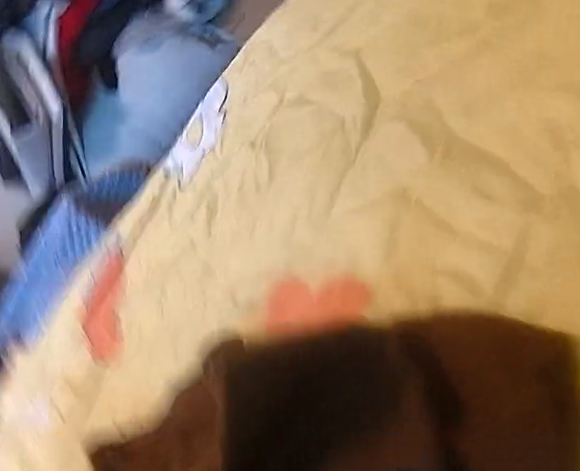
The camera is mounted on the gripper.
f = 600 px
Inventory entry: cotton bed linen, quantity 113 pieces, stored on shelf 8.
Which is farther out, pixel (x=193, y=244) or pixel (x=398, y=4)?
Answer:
pixel (x=193, y=244)
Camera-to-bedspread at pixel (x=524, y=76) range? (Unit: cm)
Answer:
22.2
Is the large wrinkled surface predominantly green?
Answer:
No, the large wrinkled surface is predominantly yellow.
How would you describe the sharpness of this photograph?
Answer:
The photograph is noticeably blurry, particularly around the dark brown shape in the foreground.
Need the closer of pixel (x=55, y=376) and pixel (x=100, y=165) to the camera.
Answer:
pixel (x=55, y=376)
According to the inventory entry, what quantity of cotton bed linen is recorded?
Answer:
The inventory entry records a quantity of 113 pieces.
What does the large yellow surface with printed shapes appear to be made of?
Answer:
Wrinkled fabric
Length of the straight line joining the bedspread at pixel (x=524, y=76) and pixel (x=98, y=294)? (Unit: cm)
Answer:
45.5
